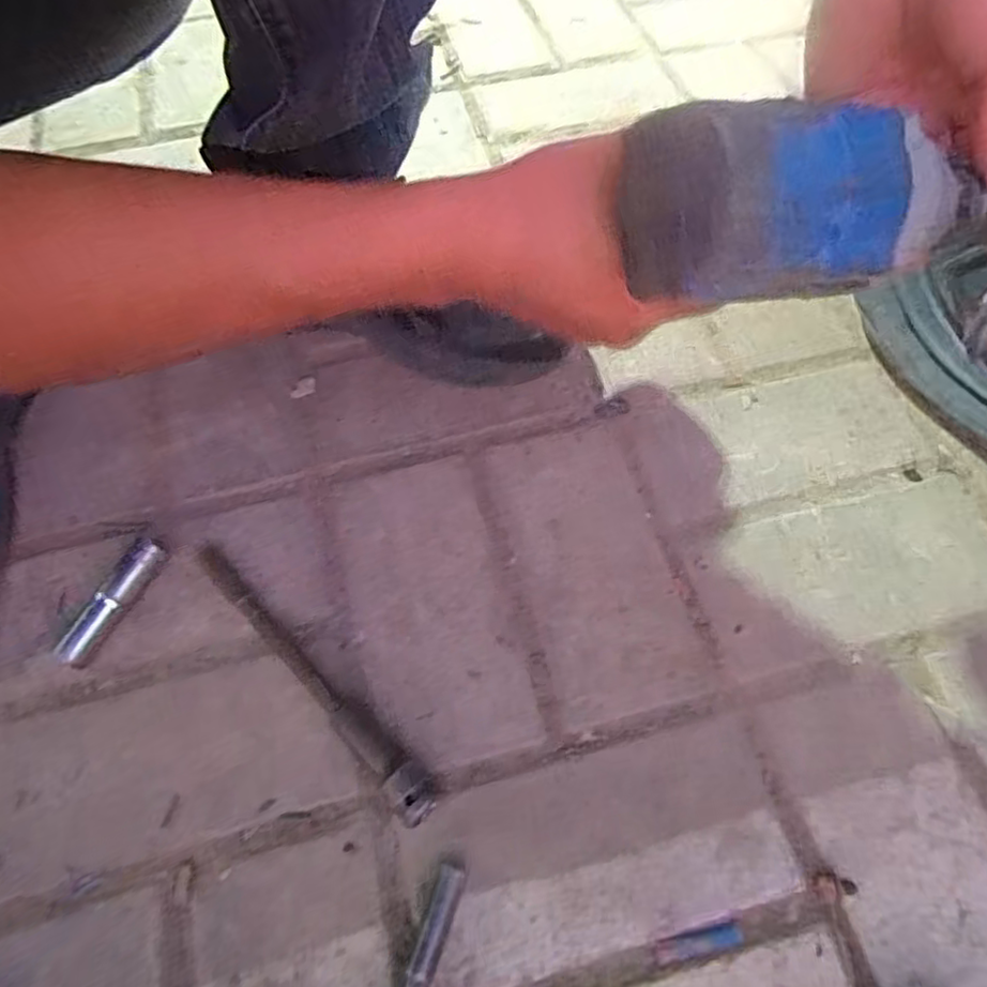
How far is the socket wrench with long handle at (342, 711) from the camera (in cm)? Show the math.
Endpoints: (214, 543), (427, 816)
Actual size ≈ 18.9 cm
Size in the image = sqrt((427 - 214)^2 + (816 - 543)^2) = 346 px
Focal length ≈ 670 px
Distance from the camera = focal length * actual size / size in the image = 670 * 18.9 / 346 = 36.6 cm
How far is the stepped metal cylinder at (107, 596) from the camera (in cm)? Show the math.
Endpoints: (158, 539), (61, 664)
Actual size ≈ 9.2 cm
Size in the image = sqrt((158 - 61)^2 + (664 - 539)^2) = 158 px
Distance from the camera = focal length * actual size / size in the image = 670 * 9.2 / 158 = 39.0 cm
